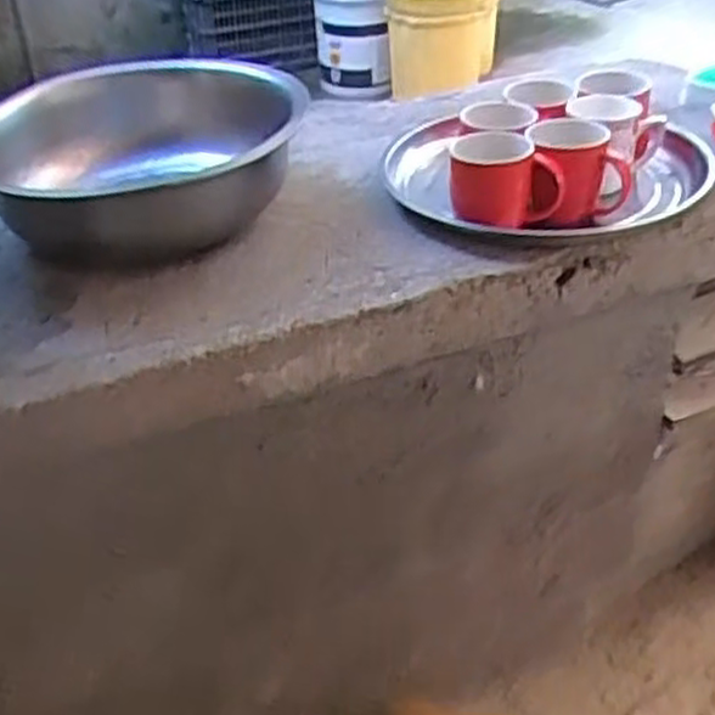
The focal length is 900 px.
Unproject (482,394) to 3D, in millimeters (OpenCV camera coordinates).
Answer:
(127, 38, 923)

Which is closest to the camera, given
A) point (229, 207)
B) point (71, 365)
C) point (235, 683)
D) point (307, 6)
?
point (71, 365)

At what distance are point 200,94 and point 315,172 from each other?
15.1 centimetres

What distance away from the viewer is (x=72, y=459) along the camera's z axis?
767 mm

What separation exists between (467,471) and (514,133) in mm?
359

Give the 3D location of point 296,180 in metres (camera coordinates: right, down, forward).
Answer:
(-0.069, -0.197, 1.010)

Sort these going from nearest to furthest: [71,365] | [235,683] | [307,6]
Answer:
[71,365] < [235,683] < [307,6]

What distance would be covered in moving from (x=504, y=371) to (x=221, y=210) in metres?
0.322

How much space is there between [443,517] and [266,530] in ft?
0.708

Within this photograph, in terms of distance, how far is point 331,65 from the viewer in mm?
2807

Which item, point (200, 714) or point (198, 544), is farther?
point (200, 714)

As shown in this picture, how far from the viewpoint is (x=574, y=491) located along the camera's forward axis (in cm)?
109.5

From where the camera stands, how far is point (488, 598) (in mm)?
1137

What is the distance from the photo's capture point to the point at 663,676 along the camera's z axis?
127.4cm

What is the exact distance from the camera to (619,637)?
1359mm

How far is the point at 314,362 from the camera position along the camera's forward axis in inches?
31.99

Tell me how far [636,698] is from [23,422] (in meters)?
0.955

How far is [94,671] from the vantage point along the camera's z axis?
0.948 metres

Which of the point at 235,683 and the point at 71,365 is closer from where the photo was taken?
the point at 71,365

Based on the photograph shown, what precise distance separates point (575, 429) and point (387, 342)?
312 millimetres

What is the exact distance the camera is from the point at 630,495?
114.6cm

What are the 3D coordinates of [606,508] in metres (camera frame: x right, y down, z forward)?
(0.314, 0.192, 1.142)

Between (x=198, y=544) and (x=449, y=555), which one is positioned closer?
(x=198, y=544)
